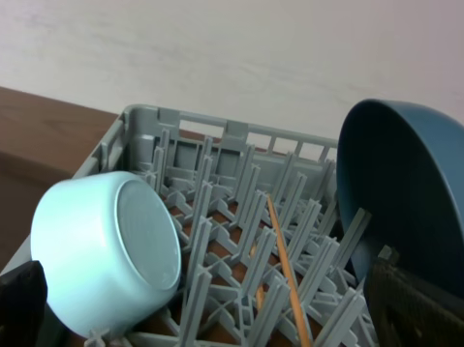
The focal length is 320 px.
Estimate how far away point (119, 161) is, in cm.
37.3
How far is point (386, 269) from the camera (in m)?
0.09
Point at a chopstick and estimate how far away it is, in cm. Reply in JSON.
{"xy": [299, 318], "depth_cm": 26.9}
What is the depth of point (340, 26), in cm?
51.0
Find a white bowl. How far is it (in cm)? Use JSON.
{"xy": [106, 246], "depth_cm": 18.1}
